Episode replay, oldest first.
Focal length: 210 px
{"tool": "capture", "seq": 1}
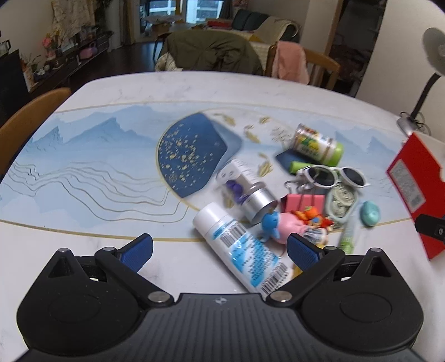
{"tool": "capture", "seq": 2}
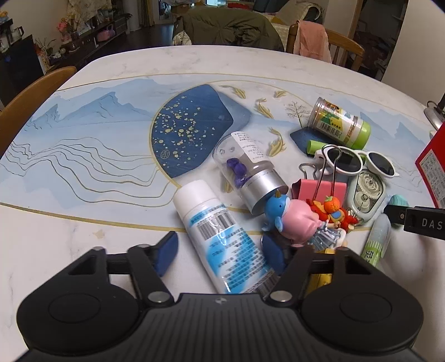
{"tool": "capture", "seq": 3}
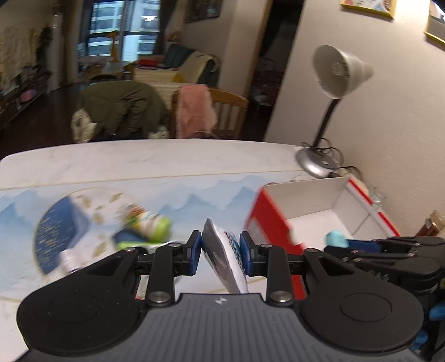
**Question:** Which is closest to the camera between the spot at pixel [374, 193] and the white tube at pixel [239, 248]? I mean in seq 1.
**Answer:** white tube at pixel [239, 248]

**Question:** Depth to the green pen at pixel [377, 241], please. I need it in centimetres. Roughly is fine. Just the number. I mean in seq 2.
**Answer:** 15

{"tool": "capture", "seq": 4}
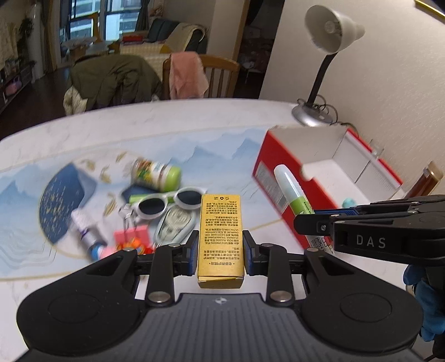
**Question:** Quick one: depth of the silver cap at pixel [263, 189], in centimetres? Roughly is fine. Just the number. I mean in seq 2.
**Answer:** 15

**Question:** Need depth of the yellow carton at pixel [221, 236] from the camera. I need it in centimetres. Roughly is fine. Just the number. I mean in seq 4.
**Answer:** 14

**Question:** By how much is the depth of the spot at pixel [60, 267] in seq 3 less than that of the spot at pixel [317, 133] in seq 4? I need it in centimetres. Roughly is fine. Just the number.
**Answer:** 16

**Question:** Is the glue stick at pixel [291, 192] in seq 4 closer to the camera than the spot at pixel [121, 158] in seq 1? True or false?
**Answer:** True.

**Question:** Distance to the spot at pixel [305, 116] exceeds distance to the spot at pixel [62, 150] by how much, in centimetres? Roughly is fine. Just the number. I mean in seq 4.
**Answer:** 26

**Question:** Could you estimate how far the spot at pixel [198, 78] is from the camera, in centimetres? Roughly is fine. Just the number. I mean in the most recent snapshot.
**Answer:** 107

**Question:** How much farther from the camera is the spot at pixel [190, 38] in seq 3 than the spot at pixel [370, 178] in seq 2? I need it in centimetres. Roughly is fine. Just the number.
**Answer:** 259

